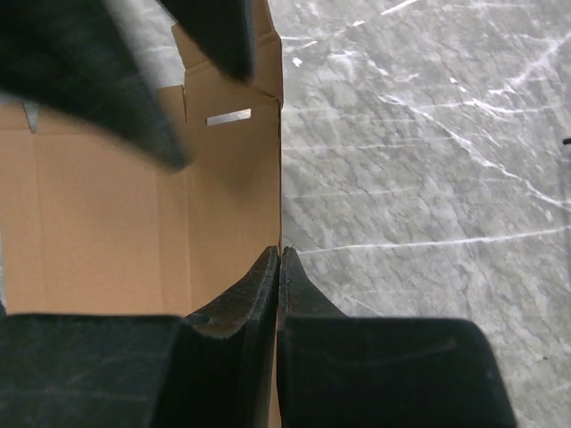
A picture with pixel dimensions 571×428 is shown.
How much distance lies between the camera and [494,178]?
272 millimetres

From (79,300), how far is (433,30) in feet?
1.044

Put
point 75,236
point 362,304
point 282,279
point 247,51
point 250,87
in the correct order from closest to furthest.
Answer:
point 282,279, point 247,51, point 250,87, point 75,236, point 362,304

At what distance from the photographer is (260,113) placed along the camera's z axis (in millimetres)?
153

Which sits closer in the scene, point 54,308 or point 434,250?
point 54,308

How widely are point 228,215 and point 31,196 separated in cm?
13.8

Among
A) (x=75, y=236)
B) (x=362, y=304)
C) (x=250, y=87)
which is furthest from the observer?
(x=362, y=304)

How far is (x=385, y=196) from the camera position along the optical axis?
262 millimetres

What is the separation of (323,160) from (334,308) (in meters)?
0.184

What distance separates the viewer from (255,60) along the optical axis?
150 millimetres

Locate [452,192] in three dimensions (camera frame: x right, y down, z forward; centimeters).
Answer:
(12.3, -1.5, 26.8)

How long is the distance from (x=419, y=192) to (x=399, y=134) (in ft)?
0.152

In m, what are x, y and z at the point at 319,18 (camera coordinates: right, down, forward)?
(0.021, -0.145, 0.261)

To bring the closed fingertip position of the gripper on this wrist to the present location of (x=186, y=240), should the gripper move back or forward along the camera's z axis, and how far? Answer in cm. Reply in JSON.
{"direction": "forward", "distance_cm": 6.7}

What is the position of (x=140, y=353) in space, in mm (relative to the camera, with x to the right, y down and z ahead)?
(-14, 13, 32)

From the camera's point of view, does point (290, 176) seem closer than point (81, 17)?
No

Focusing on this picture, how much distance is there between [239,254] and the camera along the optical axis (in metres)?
0.171

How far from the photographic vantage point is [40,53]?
6.7 centimetres

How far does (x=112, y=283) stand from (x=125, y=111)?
176mm

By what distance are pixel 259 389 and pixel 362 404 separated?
4.5cm

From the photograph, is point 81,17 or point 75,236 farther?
point 75,236

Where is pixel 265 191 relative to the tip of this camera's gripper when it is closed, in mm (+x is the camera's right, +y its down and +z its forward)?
(-6, -27, 3)

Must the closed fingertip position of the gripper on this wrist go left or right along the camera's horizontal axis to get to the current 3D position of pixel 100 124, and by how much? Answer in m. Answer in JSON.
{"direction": "left", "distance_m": 0.042}

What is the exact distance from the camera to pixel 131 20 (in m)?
0.247

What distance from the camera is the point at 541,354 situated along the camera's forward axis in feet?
0.891

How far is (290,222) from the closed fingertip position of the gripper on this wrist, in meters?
0.106

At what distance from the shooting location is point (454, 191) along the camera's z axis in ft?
0.879
